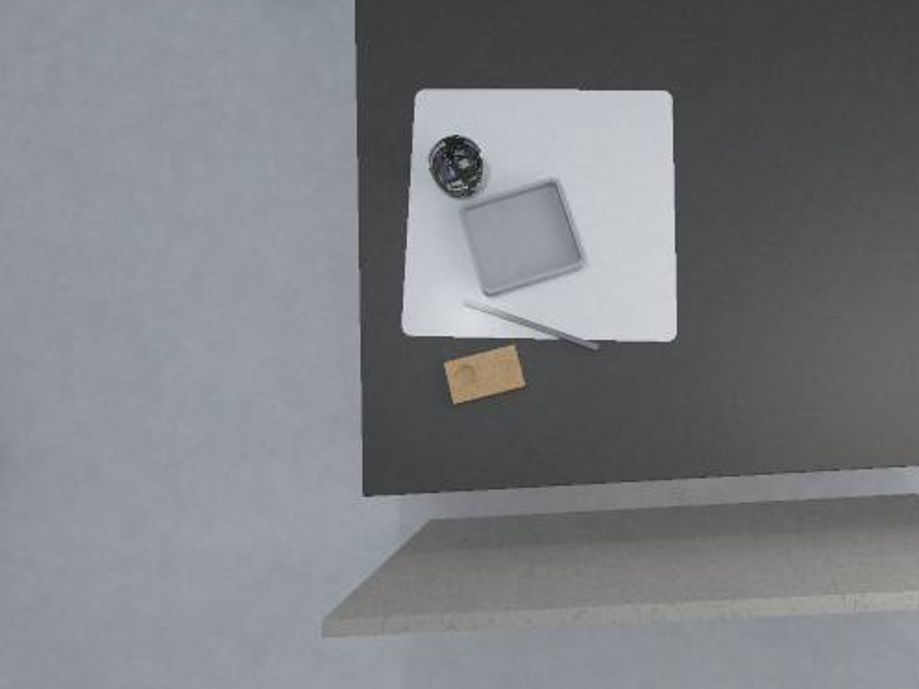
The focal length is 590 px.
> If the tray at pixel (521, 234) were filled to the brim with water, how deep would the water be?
1.7 centimeters
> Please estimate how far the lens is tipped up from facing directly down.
11°
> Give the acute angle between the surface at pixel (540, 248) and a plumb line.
90°
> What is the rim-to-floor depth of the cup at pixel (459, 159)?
5.6 centimeters
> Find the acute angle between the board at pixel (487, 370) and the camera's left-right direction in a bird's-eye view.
13°
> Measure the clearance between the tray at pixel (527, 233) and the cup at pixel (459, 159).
1.5 centimeters
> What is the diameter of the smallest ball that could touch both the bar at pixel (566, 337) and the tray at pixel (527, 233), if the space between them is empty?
1.6 centimeters
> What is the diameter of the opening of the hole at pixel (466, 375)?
3.2 centimeters
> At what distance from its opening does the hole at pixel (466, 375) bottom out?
0.8 centimeters
